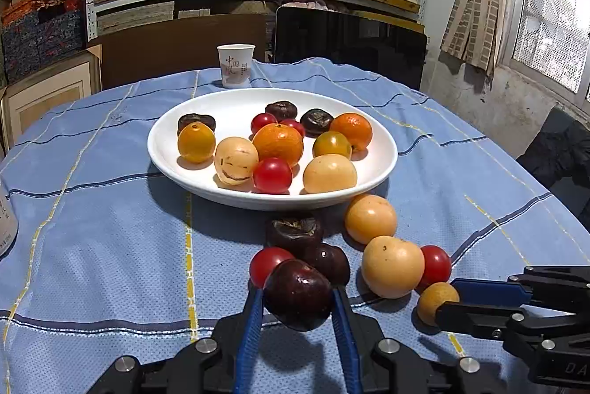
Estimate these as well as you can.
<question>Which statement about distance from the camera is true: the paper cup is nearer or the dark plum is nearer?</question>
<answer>the dark plum is nearer</answer>
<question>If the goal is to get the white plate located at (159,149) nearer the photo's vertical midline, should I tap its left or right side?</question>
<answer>left</answer>
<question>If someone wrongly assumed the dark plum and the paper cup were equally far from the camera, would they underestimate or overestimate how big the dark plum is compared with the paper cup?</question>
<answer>overestimate</answer>
